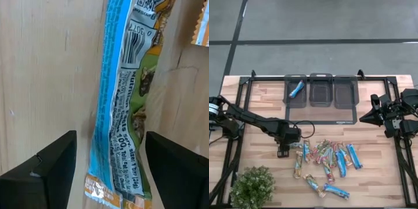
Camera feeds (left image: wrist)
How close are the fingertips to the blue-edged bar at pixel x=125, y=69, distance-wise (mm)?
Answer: ~45 mm
